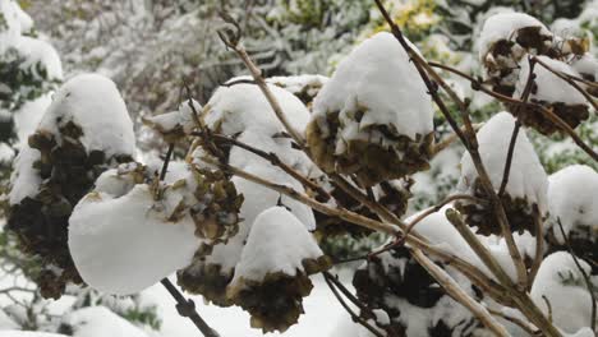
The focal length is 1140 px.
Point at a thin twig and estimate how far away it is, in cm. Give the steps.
Location: (377, 227)
Endpoints: (203, 158), (513, 301)
Span in pixels = √((513 − 203)² + (301 − 158)²) = 341 px
True span ≈ 34.1 cm
Distance = focal length × true span ÷ span in pixels = 1140 × 34.1 ÷ 341 = 114.0 cm
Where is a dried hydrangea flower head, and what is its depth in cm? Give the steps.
Location: (65, 171)
Endpoints: (32, 276), (99, 77)
Span in pixels = √((99 − 32)² + (276 − 77)²) = 210 px
True span ≈ 23.2 cm
Distance = focal length × true span ÷ span in pixels = 1140 × 23.2 ÷ 210 = 125.9 cm
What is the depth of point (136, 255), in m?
1.118
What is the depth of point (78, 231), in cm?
112.1
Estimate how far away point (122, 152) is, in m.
1.295
